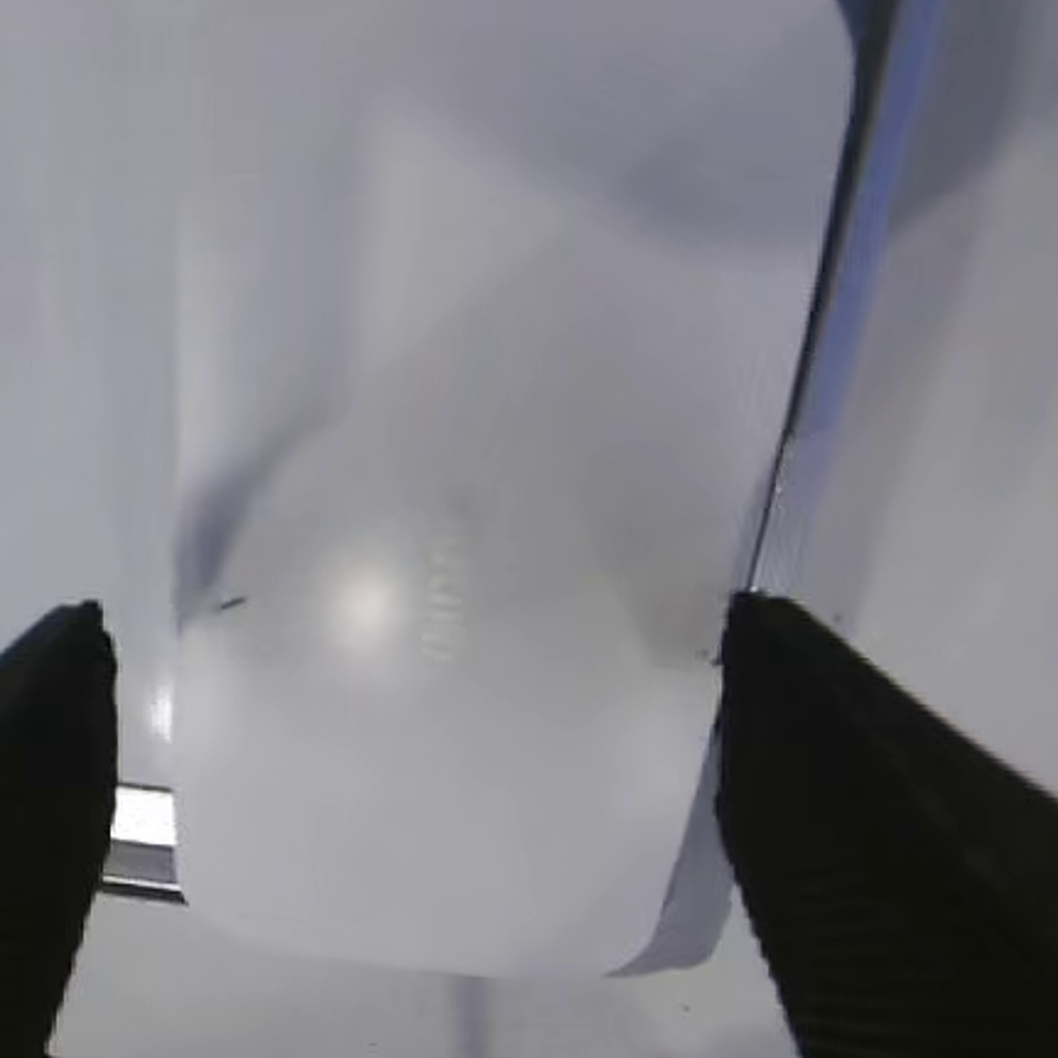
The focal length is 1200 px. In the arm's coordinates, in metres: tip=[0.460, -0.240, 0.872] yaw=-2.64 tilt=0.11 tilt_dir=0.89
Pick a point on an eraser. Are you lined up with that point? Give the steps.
Eraser: pixel (494, 325)
Spot straight below the gripper: (420, 611)
Error right in the picture ≈ 0.006 m
Error up in the picture ≈ 0.032 m
Picture right, in the arm's axes = (cos(yaw), sin(yaw)) = (cos(-2.64), sin(-2.64)) = (-0.877, -0.481)
Picture up, in the arm's axes = (-sin(yaw), cos(yaw)) = (0.481, -0.877)
Move = error right * picture right + error up * picture up = 0.006 * (-0.877, -0.481) + 0.032 * (0.481, -0.877) = (0.010, -0.031) m
New position = tip + move = (0.460, -0.240) + (0.010, -0.031) = (0.470, -0.271) m
Length of the move = sqrt(0.010^2 + (-0.031)^2) = 0.033 m
Lined up (within 0.02 m)? 0.033 >= 0.02, so no
